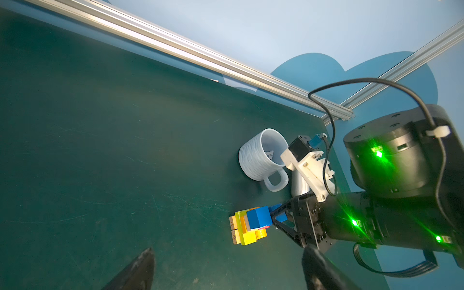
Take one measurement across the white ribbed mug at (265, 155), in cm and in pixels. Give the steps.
Actual size ≈ 12.4 cm
Opposite edges: (252, 138), (286, 185)
Apparent size = √((286 − 252)² + (185 − 138)²) = 58 px
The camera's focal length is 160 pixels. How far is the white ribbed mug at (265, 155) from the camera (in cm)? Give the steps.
Distance = focal length × actual size ÷ apparent size = 160 × 12.4 ÷ 58 = 34.2 cm
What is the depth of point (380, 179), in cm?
14.7
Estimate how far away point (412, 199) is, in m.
0.144
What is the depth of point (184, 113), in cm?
38.6
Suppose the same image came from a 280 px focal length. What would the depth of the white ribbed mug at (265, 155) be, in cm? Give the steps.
Distance = focal length × actual size ÷ apparent size = 280 × 12.4 ÷ 58 = 59.9 cm
